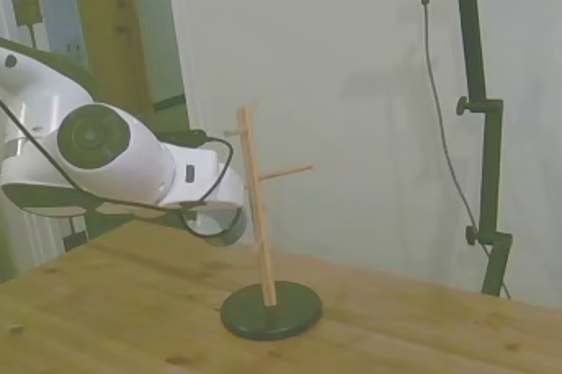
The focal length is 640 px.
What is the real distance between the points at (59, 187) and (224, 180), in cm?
20.3
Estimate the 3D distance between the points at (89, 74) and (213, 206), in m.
0.231
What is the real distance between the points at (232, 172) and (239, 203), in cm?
4.2
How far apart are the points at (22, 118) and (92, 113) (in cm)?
10.4
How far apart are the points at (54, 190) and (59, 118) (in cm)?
8.0
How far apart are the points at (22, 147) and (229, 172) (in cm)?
24.6
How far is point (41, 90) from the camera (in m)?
0.694
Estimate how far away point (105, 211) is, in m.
0.849
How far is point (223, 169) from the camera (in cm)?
77.8
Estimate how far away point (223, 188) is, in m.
0.769
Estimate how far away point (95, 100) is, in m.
0.739
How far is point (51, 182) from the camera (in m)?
0.660
